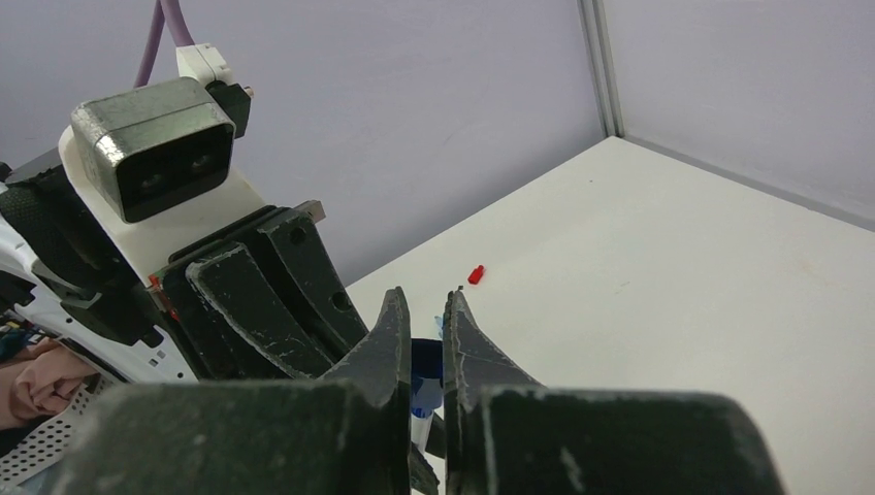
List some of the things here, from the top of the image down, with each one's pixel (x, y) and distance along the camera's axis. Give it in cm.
pink cloth: [41, 380], 67.7 cm
white perforated basket: [46, 444], 71.3 cm

